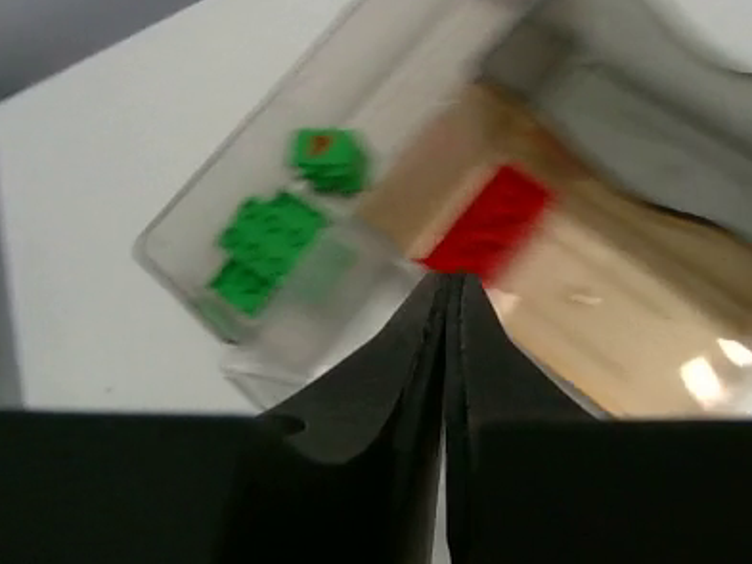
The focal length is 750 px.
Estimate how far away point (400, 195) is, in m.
0.328
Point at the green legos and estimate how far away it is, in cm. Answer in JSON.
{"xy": [268, 247], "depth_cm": 35.6}
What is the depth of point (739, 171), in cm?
33.6
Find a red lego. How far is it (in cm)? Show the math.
Location: (492, 220)
Endpoints: (464, 210), (513, 250)
Apparent size = sqrt((513 - 464)^2 + (250 - 210)^2) = 63 px
True size: about 2.8 cm
Distance from the camera = focal length * true size / apparent size = 750 * 2.8 / 63 = 33.3 cm
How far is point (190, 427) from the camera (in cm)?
3.4
